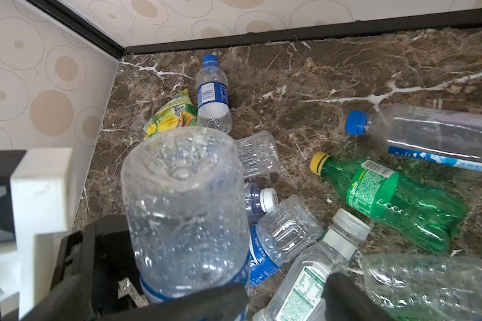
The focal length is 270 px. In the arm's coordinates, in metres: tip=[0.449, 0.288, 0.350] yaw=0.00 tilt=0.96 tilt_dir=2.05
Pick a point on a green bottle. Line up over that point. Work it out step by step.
Green bottle: at (421, 211)
Going straight down, the gripper lands at: (332, 253)
Error right in the image ≈ 0.093 m
Error up in the image ≈ 0.040 m
Image right, in the arm's axes = (cos(yaw), sin(yaw)) = (cos(0.00), sin(0.00)) = (1.000, 0.000)
Image up, in the arm's axes = (-sin(yaw), cos(yaw)) = (0.000, 1.000)
Move = error right * image right + error up * image up = 0.093 * (1.000, 0.000) + 0.040 * (0.000, 1.000) = (0.093, 0.040) m
New position = tip + move = (0.449, 0.288) + (0.093, 0.040) = (0.542, 0.328) m
Distance to move = sqrt(0.093^2 + 0.040^2) = 0.101 m
Lined up already (within 0.02 m)? 0.101 >= 0.02, so no
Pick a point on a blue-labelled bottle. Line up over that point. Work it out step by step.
Blue-labelled bottle: at (286, 231)
Going straight down, the gripper lands at: (332, 253)
Error right in the image ≈ -0.048 m
Error up in the image ≈ 0.025 m
Image right, in the arm's axes = (cos(yaw), sin(yaw)) = (cos(0.00), sin(0.00)) = (1.000, 0.000)
Image up, in the arm's axes = (-sin(yaw), cos(yaw)) = (0.000, 1.000)
Move = error right * image right + error up * image up = -0.048 * (1.000, 0.000) + 0.025 * (0.000, 1.000) = (-0.048, 0.025) m
New position = tip + move = (0.449, 0.288) + (-0.048, 0.025) = (0.401, 0.313) m
Distance to move = sqrt((-0.048)^2 + 0.025^2) = 0.054 m
Lined up already (within 0.02 m)? 0.054 >= 0.02, so no
